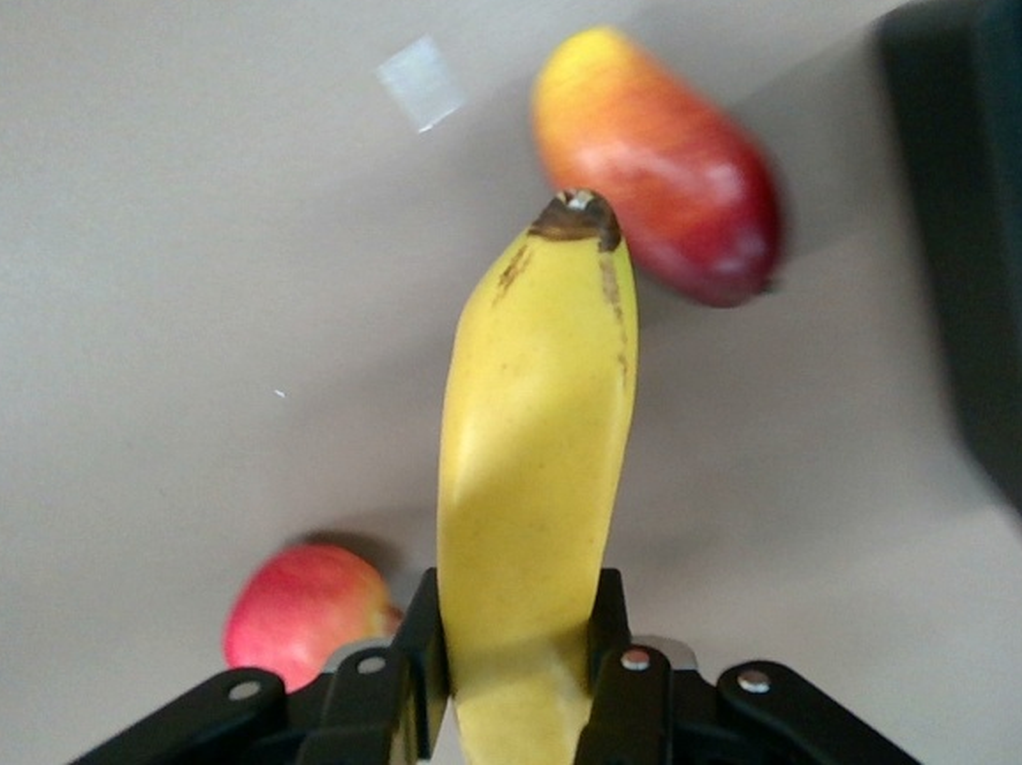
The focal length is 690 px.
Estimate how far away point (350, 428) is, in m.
0.338
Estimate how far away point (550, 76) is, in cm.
24.5
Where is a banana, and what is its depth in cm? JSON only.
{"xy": [531, 500], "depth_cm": 12.1}
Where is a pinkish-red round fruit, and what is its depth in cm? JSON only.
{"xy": [308, 610], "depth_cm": 32.1}
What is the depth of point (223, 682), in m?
0.109
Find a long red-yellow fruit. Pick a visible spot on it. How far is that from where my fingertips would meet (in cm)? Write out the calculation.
Where the fingertips would meet: pixel (523, 607), depth ≈ 16.4 cm
Long red-yellow fruit: pixel (658, 165), depth ≈ 23.5 cm
Ahead = object depth − fingertip depth = 23.5 − 16.4 = 7.1 cm
Right of the fingertips ≈ 4.2 cm
Down from the fingertips ≈ -12.5 cm
Straight-line distance = √(ahead² + right² + down²) = √(7.1² + 4.2² + (-12.5)²) = 15.0 cm
